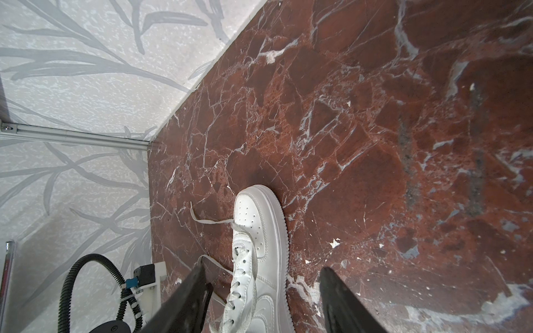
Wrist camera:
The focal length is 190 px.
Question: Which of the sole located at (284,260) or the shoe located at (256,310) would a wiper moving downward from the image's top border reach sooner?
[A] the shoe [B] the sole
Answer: B

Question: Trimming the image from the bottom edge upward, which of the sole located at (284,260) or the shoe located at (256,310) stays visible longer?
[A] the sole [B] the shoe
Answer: A

